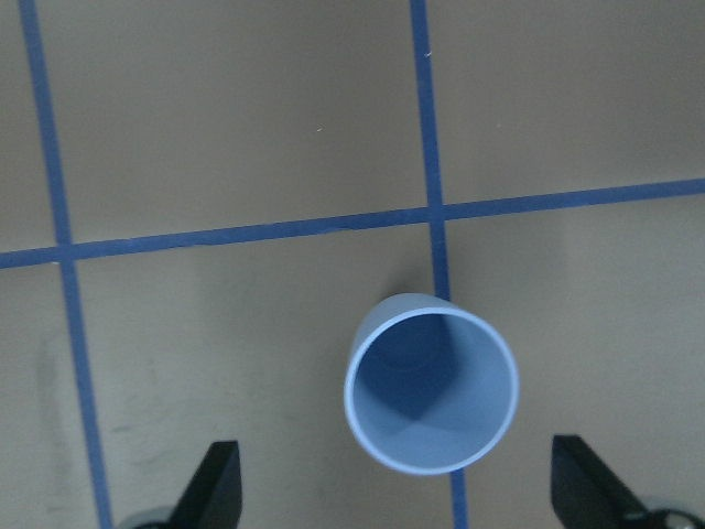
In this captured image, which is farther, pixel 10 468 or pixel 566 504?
pixel 10 468

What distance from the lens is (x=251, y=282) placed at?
1.067 feet

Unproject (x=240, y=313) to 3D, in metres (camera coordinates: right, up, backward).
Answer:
(-0.072, -0.030, -0.327)

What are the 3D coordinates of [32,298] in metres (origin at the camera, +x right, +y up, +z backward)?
(-0.203, -0.020, -0.322)

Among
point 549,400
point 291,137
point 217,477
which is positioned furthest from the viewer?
point 549,400

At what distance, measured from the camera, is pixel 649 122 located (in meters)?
0.322

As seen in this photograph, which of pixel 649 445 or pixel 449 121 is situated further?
pixel 649 445

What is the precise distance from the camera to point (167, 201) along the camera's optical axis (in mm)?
318

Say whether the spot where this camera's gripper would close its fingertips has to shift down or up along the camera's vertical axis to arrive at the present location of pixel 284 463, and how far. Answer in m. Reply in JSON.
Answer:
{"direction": "down", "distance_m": 0.073}

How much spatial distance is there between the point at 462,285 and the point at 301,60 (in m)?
0.172

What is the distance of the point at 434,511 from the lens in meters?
0.348

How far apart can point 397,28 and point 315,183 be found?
4.16 inches

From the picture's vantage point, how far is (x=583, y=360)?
339mm

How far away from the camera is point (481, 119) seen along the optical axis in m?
0.318

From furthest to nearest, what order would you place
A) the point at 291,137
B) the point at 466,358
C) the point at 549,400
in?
the point at 549,400, the point at 291,137, the point at 466,358

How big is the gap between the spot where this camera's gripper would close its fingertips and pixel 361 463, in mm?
196

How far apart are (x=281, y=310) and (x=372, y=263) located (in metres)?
0.066

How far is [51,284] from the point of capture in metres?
0.321

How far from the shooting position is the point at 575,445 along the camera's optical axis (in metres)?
0.136

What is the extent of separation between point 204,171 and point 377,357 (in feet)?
0.526

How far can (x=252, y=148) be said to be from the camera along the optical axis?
316 millimetres

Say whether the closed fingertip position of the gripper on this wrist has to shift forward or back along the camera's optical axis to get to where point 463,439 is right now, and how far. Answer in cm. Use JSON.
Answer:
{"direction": "forward", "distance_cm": 9.0}

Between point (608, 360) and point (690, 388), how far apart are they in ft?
0.200

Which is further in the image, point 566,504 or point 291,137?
point 291,137

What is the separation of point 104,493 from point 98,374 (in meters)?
0.082

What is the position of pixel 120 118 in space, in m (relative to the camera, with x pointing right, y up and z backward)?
(-0.142, 0.090, -0.311)

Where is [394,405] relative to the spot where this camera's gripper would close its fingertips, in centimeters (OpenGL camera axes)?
(1.1, -2.1, -12.9)
